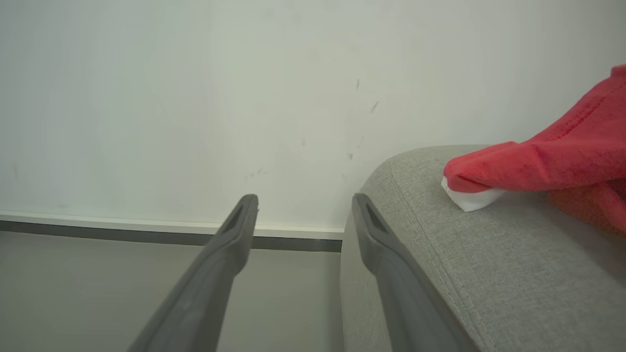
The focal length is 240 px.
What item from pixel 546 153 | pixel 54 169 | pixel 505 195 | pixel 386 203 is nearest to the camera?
pixel 546 153

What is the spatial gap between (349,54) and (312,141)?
0.494ft

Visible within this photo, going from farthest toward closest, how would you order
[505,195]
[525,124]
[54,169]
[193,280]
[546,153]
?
[54,169] > [525,124] > [505,195] > [546,153] > [193,280]

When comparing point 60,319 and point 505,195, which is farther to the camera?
point 60,319

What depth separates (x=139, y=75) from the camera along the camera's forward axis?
0.384 meters

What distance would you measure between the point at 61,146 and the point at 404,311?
0.673 metres

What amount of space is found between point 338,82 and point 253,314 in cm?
43.8

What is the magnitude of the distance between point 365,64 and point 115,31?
394 millimetres

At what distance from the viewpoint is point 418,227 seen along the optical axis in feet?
0.607

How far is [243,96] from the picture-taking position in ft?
1.305

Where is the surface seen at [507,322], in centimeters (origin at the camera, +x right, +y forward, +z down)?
(9.6, 11.2, 6.2)

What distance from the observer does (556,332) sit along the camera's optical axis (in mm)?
100

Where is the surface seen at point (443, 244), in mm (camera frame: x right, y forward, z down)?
(90, 162, 33)

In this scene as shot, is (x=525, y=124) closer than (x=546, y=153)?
No

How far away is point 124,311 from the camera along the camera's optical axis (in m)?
0.435

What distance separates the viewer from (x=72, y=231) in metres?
0.569

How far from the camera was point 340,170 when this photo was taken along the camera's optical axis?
46.2 centimetres

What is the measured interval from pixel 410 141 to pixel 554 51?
0.822 feet

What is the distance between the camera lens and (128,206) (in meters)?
0.529

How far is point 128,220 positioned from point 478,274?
2.199 feet

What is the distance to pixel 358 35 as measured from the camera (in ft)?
1.135

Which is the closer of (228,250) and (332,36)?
(228,250)

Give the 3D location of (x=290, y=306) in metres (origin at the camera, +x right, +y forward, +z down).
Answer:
(-0.042, 0.461, 0.214)
